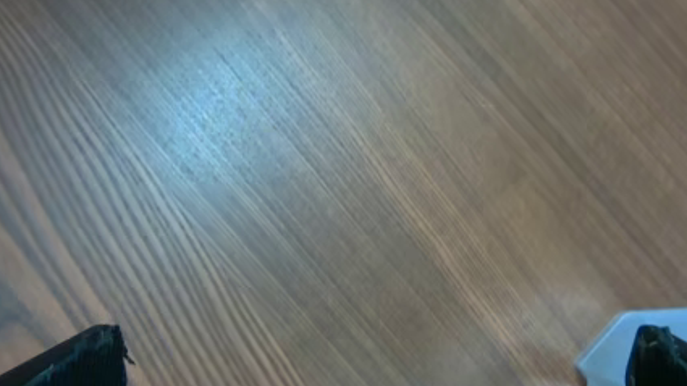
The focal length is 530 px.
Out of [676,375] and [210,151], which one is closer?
[676,375]

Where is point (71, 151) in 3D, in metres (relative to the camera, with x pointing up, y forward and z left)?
(0.028, 0.358, 0.179)

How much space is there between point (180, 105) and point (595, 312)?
1.115ft

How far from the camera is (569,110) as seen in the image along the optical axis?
0.41 meters

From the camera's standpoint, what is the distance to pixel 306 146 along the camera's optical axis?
0.38 m

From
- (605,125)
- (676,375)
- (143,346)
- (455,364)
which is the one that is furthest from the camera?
(605,125)

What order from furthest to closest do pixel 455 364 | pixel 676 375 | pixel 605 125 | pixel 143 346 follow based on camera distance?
pixel 605 125 > pixel 455 364 > pixel 143 346 > pixel 676 375

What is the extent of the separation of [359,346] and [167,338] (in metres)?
0.12

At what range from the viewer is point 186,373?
34.7 cm

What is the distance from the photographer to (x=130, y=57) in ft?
1.22

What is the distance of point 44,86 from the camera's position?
36.2cm

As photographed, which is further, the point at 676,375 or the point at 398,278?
the point at 398,278

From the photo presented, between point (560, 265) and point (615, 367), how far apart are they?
0.257ft

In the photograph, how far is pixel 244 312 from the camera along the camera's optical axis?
0.36 metres

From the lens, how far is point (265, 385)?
13.84 inches

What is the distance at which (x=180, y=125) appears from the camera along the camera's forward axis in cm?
36.9

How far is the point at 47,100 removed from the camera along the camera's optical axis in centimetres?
36.1

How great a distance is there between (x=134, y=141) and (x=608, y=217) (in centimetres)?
35.6

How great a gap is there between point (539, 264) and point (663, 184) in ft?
0.43

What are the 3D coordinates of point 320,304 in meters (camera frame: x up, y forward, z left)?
(-0.075, 0.364, 0.015)

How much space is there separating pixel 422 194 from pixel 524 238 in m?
0.09

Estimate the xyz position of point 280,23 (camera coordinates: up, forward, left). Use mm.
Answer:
(127, 390, 47)
